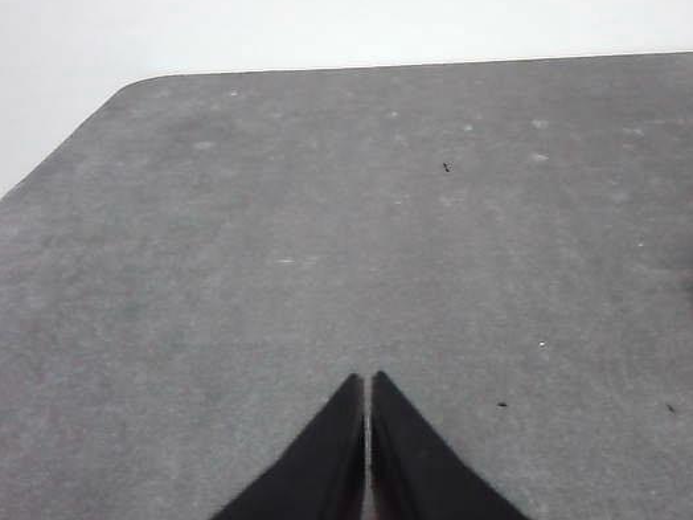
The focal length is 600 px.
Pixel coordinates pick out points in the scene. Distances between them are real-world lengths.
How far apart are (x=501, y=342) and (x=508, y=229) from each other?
10.9 cm

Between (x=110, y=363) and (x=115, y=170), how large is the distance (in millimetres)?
239

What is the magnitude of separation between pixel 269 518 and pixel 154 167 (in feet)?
1.52

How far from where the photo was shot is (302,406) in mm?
276

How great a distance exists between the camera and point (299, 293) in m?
0.34

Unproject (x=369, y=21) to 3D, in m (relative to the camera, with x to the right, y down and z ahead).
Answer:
(0.026, -0.264, 0.662)

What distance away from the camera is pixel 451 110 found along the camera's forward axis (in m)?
0.57

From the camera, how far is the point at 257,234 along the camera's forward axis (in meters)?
0.40

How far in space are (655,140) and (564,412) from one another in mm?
318

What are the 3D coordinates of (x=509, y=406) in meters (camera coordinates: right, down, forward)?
(0.073, 0.065, 0.267)

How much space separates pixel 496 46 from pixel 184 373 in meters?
0.54

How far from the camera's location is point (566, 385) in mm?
275

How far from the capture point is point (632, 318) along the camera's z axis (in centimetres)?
30.9

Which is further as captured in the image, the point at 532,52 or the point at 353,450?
the point at 532,52

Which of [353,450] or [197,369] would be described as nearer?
[353,450]

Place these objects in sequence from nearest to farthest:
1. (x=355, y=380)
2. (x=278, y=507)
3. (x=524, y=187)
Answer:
(x=278, y=507) → (x=355, y=380) → (x=524, y=187)

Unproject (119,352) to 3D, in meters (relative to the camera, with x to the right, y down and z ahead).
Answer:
(-0.116, 0.047, 0.315)

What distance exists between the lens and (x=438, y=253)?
1.213 feet

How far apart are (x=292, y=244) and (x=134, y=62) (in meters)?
0.43

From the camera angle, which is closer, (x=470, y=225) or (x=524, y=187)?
(x=470, y=225)

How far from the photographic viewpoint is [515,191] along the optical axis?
16.92 inches

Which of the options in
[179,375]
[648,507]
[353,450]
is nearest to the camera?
[353,450]

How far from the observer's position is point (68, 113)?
72.6cm
